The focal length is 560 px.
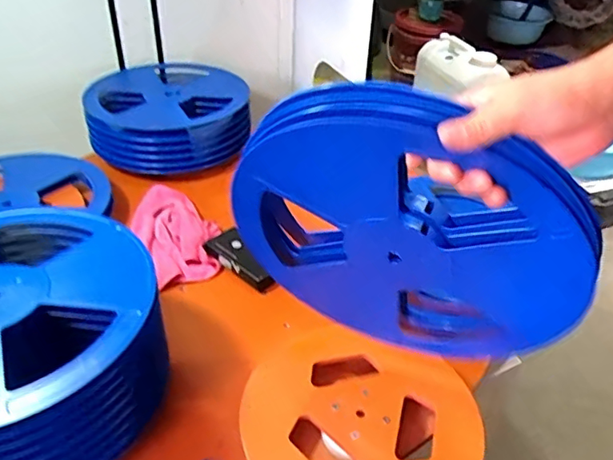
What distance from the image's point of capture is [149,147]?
1006mm

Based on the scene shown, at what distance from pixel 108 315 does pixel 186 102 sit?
58.8 cm

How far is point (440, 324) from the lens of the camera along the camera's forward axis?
23.48 inches

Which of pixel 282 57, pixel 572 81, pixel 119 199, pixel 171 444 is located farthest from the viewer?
pixel 282 57

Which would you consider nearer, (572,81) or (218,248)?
(572,81)

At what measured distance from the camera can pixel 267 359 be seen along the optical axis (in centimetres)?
69.7

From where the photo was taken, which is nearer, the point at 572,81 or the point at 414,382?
the point at 572,81

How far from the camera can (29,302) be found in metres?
0.57

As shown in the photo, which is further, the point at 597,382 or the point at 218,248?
the point at 597,382

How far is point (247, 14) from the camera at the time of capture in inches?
53.39

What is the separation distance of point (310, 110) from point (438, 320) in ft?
0.93

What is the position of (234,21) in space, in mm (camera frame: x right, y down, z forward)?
(-174, -502, 1343)

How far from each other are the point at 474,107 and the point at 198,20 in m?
1.02

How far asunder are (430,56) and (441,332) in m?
1.43

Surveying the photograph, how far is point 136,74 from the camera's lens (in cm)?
112.9

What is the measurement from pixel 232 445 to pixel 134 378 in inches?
5.80

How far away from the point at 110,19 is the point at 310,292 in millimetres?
1369

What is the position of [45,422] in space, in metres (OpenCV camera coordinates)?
(-0.234, 0.172, 0.499)

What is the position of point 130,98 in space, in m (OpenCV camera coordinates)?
(-0.345, -0.259, 1.096)

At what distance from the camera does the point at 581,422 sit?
1.35 metres

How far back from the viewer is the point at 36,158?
1016mm

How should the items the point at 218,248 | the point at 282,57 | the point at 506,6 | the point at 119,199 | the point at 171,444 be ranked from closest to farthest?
the point at 171,444, the point at 218,248, the point at 119,199, the point at 282,57, the point at 506,6

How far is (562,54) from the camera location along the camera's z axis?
219.7 centimetres
